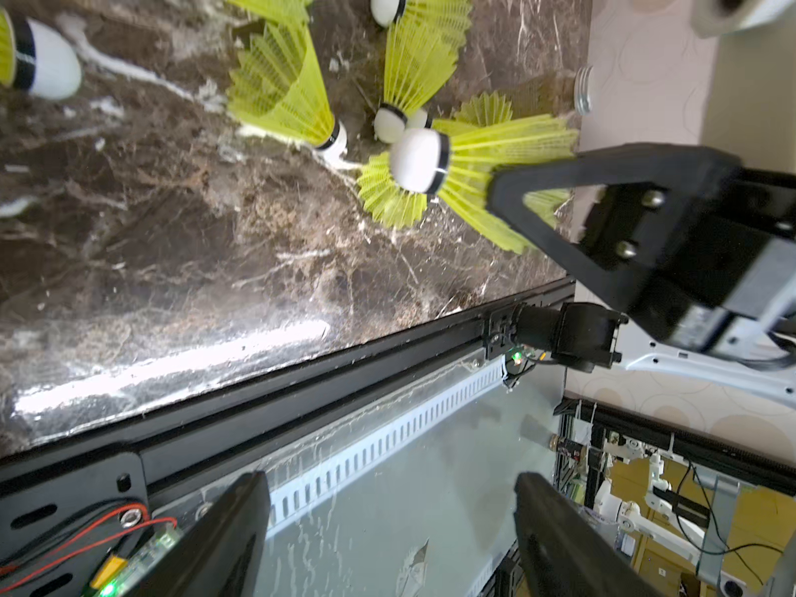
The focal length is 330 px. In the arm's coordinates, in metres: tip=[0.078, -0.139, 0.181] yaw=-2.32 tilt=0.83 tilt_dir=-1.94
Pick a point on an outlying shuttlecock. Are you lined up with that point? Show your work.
Outlying shuttlecock: at (419, 54)
Spot straight below the gripper: (196, 342)
Offset right in the picture ≈ 0.167 m
Offset up in the picture ≈ 0.193 m
Picture right, in the arm's axes = (cos(yaw), sin(yaw)) = (cos(-2.32), sin(-2.32)) = (-0.681, -0.732)
Picture up, in the arm's axes = (-sin(yaw), cos(yaw)) = (0.732, -0.681)
Move = offset right * picture right + offset up * picture up = 0.167 * (-0.681, -0.732) + 0.193 * (0.732, -0.681) = (0.028, -0.254) m
Target = tip + move = (0.078, -0.139) + (0.028, -0.254) = (0.106, -0.393) m
Length of the move = sqrt(0.028^2 + (-0.254)^2) = 0.256 m
Lined up (within 0.02 m)? 0.256 >= 0.02, so no
